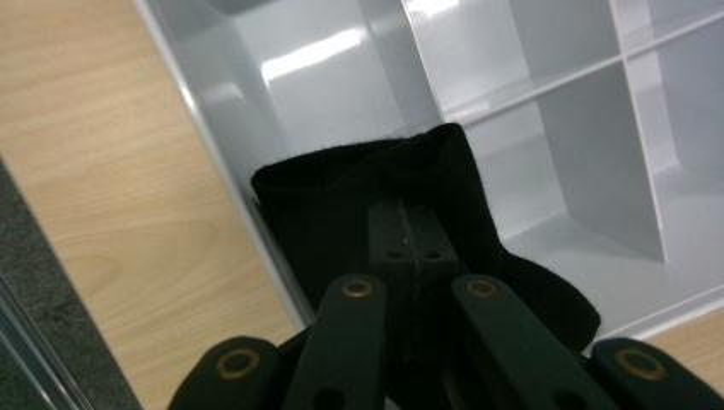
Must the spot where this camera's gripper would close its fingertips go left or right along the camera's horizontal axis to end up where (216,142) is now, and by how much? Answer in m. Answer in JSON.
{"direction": "left", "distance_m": 0.046}

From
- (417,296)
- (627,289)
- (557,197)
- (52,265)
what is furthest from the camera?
(52,265)

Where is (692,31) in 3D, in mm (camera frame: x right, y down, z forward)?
(137, -71, 152)

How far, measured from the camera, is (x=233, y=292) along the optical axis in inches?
6.95

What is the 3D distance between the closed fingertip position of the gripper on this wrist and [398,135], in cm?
6.6

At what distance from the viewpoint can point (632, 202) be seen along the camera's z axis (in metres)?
0.13

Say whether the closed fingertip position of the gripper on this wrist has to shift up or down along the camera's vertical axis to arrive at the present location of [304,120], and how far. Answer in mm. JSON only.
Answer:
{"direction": "up", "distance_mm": 43}

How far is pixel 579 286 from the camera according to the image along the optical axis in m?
0.14

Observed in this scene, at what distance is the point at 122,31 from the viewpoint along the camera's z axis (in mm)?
147

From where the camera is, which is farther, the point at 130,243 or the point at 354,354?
the point at 130,243

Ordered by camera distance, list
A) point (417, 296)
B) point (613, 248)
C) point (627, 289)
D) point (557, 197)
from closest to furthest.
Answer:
point (417, 296)
point (627, 289)
point (613, 248)
point (557, 197)

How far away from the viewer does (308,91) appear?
15.8 cm

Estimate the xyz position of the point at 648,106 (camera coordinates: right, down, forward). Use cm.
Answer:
(13.7, -4.6, 17.4)

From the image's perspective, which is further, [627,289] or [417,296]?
[627,289]

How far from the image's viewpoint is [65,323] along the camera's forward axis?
0.83 metres

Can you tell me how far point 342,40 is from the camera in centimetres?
15.5

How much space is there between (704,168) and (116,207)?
0.26 metres

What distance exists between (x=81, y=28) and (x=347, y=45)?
0.11 m

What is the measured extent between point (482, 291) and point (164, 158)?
0.14 m

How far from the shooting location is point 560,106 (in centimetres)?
15.2

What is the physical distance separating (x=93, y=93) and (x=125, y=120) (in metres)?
0.02

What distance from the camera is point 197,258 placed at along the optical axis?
0.561 feet

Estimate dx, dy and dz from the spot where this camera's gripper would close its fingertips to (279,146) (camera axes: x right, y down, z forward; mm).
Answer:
(-45, -32, 46)

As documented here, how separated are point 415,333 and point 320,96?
4.37 inches

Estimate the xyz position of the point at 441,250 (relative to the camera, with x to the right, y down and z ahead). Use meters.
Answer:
(0.018, 0.010, 0.081)

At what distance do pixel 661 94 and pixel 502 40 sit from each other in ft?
0.27
